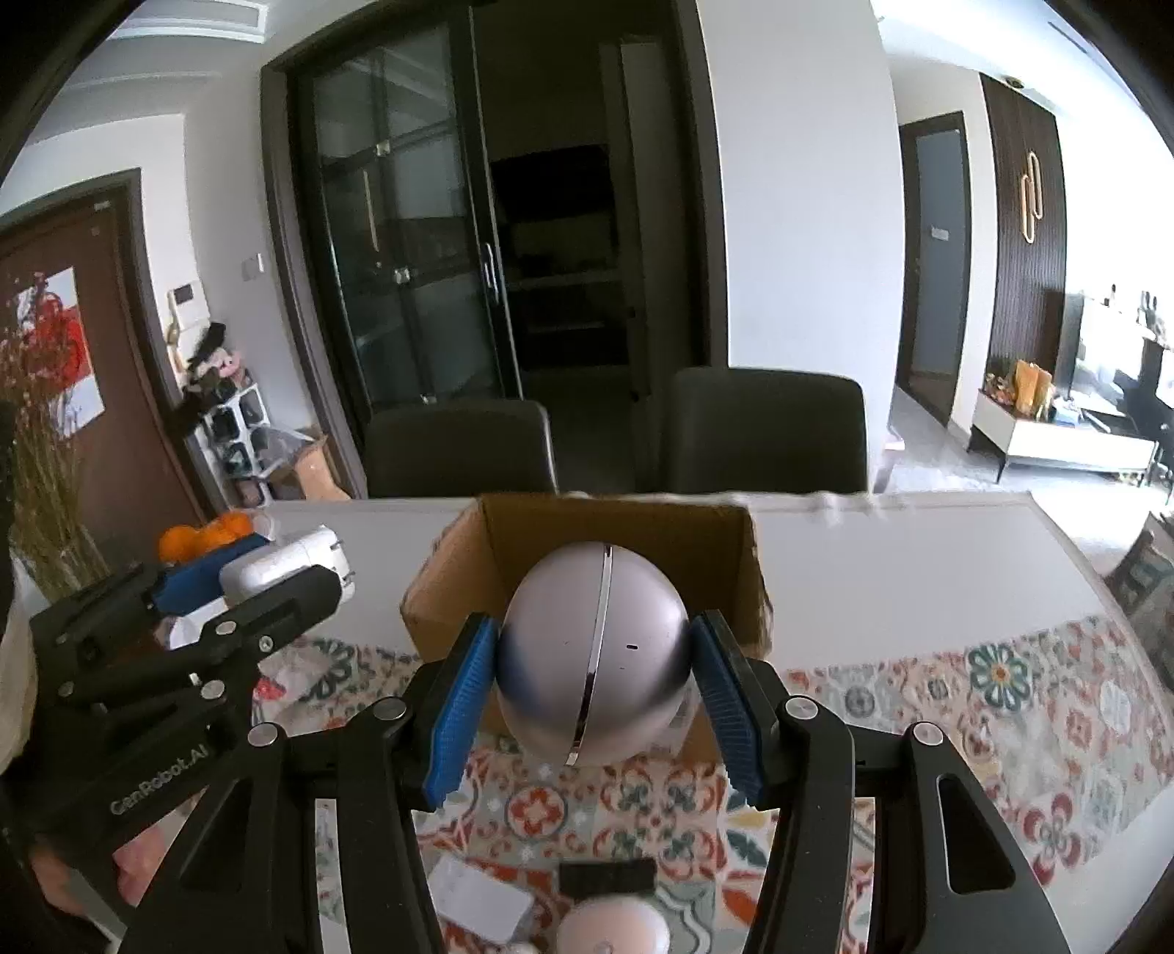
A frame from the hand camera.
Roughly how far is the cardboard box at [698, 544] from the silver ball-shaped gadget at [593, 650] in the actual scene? ~27.5 cm
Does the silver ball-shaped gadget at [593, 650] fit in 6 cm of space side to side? Yes
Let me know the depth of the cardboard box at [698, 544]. ~36.5 cm
